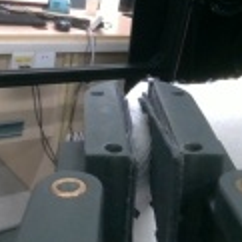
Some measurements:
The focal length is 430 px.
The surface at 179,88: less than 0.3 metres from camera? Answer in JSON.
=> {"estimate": true}
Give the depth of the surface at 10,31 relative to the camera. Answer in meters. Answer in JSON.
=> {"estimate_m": 1.45}
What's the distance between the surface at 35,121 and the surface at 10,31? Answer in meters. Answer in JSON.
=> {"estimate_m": 0.36}
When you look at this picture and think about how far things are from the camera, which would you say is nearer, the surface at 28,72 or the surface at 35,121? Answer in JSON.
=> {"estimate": "surface at 28,72"}
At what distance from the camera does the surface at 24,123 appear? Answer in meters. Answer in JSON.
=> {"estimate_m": 1.60}
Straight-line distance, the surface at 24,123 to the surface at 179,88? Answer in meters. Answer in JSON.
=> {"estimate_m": 1.53}
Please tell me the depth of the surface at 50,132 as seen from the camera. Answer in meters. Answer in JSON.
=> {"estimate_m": 1.69}
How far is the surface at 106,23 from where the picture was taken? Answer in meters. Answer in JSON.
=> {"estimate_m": 1.78}
